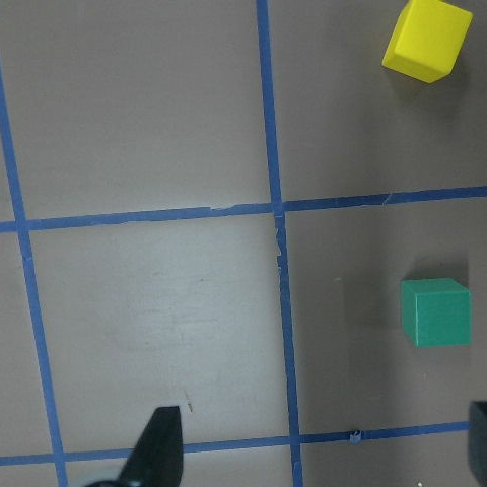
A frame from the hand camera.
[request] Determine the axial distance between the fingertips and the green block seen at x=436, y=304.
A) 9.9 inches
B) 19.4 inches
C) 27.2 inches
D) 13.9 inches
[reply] A) 9.9 inches
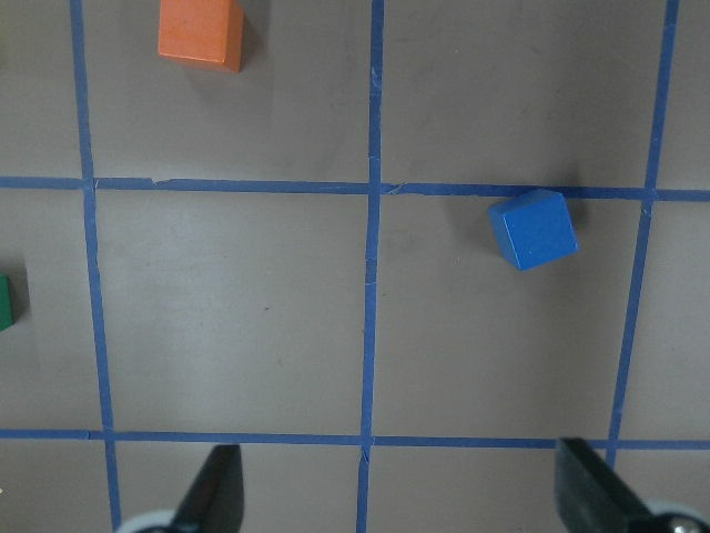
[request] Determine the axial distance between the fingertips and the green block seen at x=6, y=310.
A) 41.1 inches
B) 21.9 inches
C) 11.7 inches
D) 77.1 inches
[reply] C) 11.7 inches
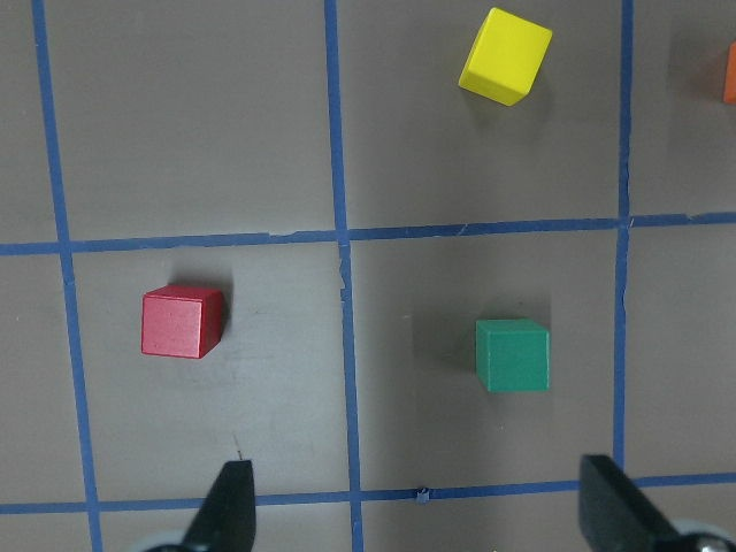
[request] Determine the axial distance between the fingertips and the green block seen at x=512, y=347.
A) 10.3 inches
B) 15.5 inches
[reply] A) 10.3 inches
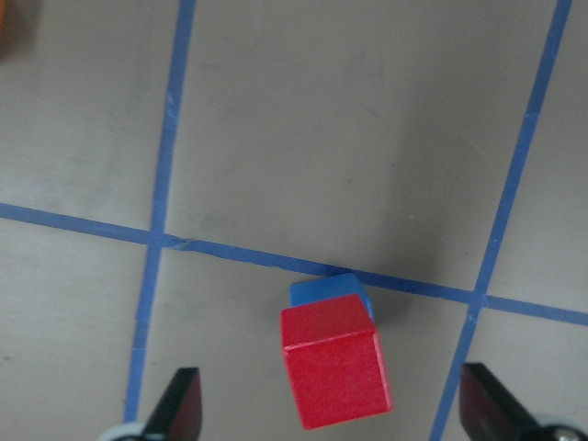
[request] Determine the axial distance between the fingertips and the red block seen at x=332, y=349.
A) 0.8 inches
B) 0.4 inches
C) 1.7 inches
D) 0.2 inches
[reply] C) 1.7 inches
